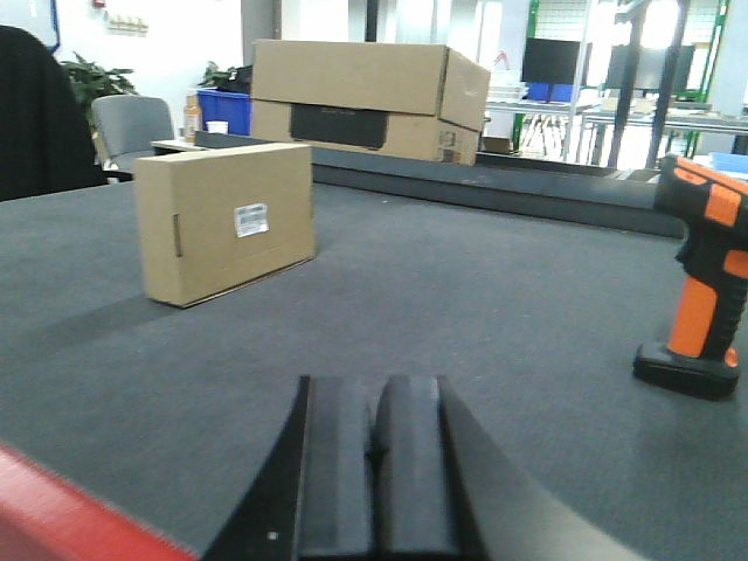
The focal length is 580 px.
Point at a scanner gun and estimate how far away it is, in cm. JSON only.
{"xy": [701, 282], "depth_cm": 45.7}
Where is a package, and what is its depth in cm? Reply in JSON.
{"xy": [223, 219], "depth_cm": 61.3}
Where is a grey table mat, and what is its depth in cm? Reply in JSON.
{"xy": [469, 303], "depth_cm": 63.2}
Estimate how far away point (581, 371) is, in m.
0.496
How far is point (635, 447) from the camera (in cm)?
39.7
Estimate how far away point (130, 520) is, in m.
0.315
